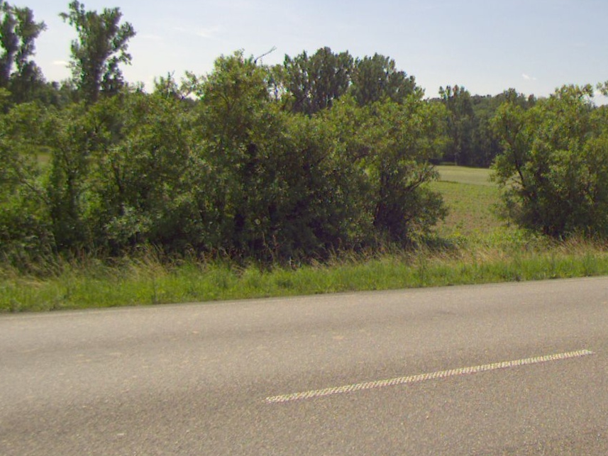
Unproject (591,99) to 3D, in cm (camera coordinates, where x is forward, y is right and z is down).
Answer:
(2303, 999, -427)

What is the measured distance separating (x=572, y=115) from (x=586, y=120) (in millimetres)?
1216

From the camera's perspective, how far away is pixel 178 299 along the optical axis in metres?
8.76

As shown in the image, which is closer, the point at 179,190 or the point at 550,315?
the point at 550,315

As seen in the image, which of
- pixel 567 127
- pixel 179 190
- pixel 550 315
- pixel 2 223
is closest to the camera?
pixel 550 315

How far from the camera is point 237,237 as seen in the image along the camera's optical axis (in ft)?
52.8

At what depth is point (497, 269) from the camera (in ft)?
37.7

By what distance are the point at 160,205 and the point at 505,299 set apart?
361 inches

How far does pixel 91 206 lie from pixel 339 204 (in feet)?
18.9

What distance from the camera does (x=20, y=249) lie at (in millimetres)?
14988

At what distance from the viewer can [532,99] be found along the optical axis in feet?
82.4

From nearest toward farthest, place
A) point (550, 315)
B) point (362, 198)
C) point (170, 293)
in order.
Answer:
point (550, 315), point (170, 293), point (362, 198)

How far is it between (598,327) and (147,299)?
5146 millimetres

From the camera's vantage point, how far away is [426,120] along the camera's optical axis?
747 inches

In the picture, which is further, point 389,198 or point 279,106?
point 389,198

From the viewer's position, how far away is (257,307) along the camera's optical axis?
26.8 feet

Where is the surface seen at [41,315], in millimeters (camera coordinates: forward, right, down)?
(7662, -2636, 846)

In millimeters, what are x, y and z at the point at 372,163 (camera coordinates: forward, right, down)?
(19788, 1975, -1767)

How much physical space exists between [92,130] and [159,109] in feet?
5.23

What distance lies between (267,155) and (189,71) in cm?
252

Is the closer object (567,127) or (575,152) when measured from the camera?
(575,152)

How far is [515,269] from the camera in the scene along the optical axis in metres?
11.5

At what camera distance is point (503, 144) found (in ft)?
77.9
